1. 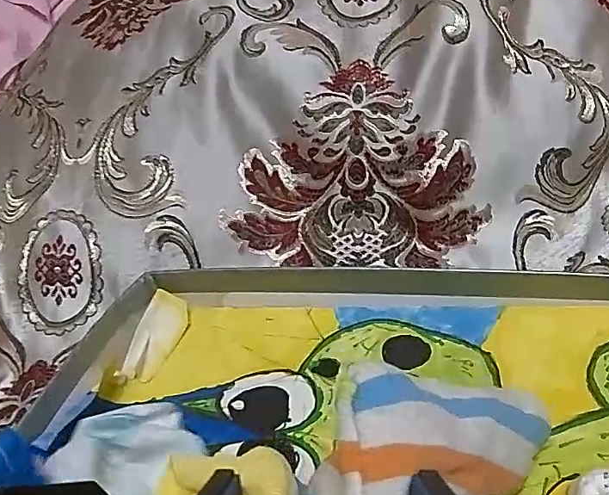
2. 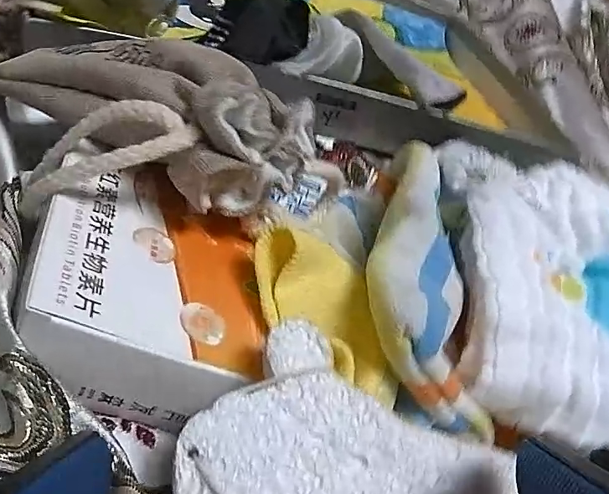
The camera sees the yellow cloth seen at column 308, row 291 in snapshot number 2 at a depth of 7.1 in.
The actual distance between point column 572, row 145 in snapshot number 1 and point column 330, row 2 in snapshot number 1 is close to 7.9 in.
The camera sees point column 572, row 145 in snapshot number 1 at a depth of 14.8 in.
